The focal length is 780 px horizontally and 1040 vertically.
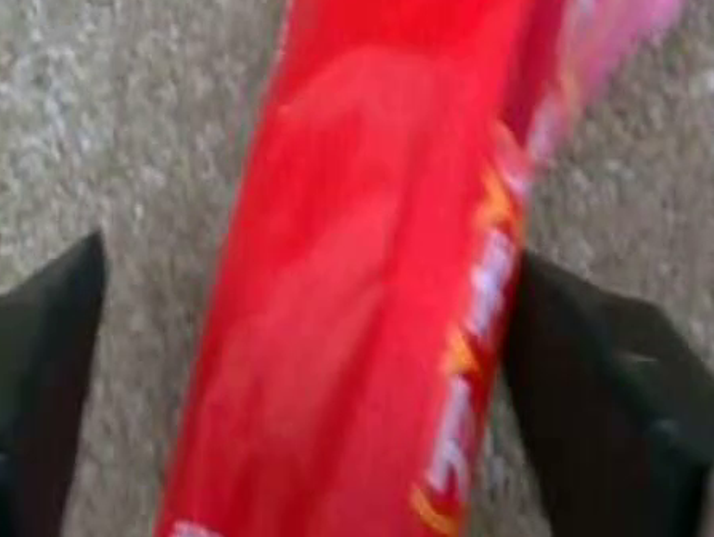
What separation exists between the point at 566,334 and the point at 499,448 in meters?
0.046

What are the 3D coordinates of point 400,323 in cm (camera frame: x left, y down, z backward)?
(-0.6, 0.7, -12.2)

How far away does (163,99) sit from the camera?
166mm

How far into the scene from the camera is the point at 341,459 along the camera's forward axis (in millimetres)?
120

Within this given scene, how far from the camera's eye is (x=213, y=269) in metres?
0.159

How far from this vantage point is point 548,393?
0.373 feet

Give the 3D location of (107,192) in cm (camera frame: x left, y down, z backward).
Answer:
(5.4, -1.2, -16.1)

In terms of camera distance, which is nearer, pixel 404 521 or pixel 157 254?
pixel 404 521

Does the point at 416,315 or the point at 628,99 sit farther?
the point at 628,99

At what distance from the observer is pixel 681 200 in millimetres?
162

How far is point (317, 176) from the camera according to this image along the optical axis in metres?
0.131

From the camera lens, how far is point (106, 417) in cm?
15.3

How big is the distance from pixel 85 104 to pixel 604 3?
4.13 inches

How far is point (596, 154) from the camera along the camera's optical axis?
164 millimetres

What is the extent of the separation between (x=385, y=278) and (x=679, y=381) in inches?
1.69

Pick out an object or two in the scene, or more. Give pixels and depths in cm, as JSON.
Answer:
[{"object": "red wrapper", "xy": [372, 361], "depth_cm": 12.1}]
